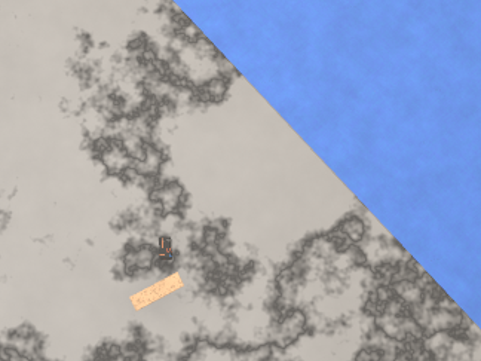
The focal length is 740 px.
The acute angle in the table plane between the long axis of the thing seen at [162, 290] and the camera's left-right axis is 28°.
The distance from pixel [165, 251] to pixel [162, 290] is 6.2cm.
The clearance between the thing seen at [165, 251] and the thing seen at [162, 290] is 1.6cm.
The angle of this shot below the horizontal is 81°.
